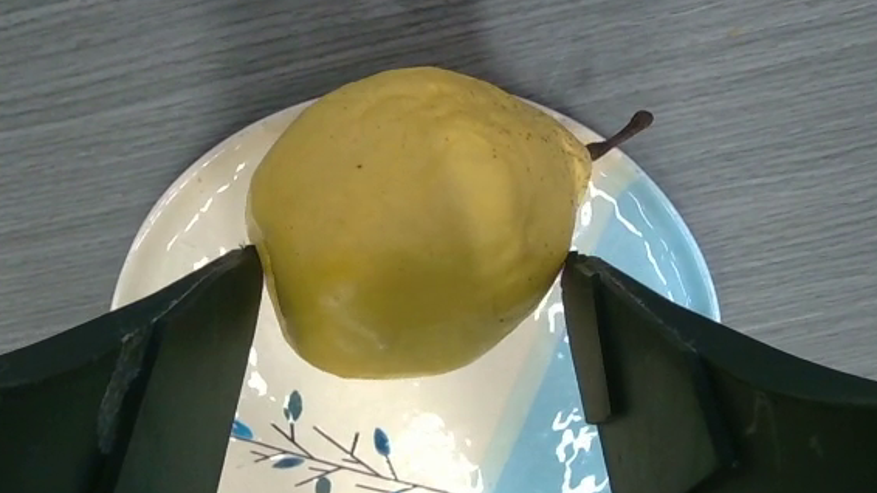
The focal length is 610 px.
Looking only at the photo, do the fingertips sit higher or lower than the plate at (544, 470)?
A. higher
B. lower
A. higher
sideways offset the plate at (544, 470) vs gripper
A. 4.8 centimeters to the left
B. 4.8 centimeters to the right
B. 4.8 centimeters to the right
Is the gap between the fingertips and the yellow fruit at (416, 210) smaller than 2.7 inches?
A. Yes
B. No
A. Yes
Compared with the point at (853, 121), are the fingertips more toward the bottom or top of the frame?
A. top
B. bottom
B. bottom
